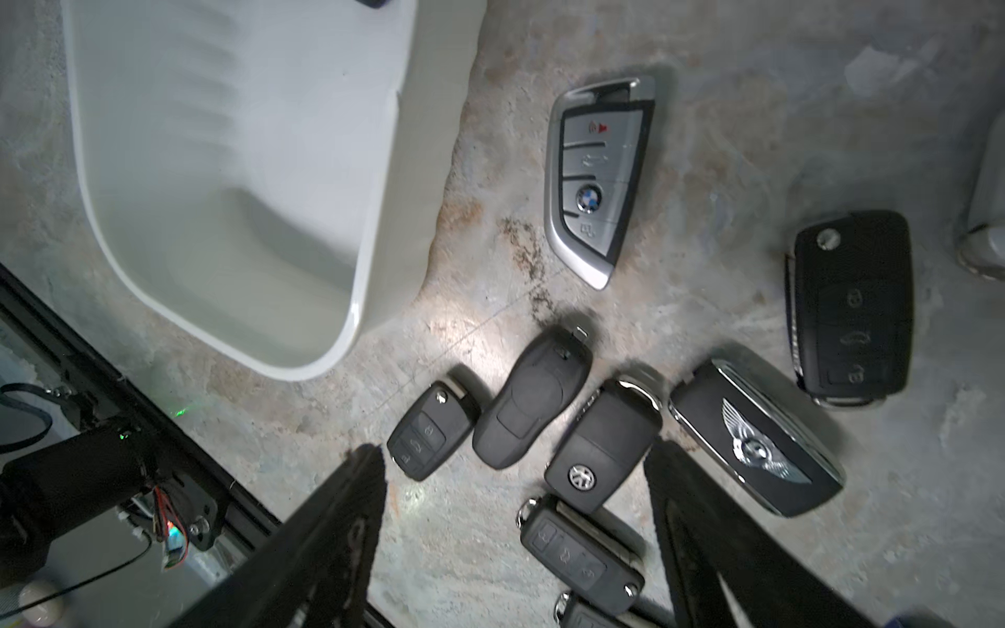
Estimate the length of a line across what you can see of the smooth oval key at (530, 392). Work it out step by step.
Physical span ≈ 2.8 cm
Edge pixels: (508, 377), (560, 413)
Apparent span = sqrt((560 - 508)^2 + (413 - 377)^2) = 63 px
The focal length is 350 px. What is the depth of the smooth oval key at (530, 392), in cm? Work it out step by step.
Distance from the camera = focal length * physical span / apparent span = 350 * 2.8 / 63 = 15.6 cm
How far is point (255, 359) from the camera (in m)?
0.160
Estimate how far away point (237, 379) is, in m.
0.245
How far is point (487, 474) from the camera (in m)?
0.197
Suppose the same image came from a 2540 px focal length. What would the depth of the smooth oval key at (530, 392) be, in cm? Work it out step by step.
Distance from the camera = focal length * physical span / apparent span = 2540 * 2.8 / 63 = 112.9 cm
